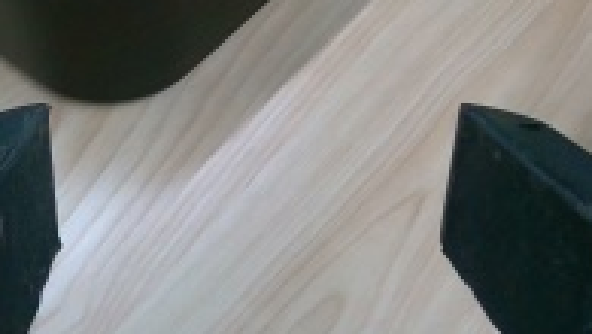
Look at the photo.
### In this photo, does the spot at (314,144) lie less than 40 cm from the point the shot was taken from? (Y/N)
Y

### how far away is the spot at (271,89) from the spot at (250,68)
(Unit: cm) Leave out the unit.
1.3

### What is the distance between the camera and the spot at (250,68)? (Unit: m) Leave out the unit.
0.262

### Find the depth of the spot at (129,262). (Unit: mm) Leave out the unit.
212

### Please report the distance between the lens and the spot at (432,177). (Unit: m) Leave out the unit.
0.242

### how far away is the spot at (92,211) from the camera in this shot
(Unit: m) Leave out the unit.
0.221

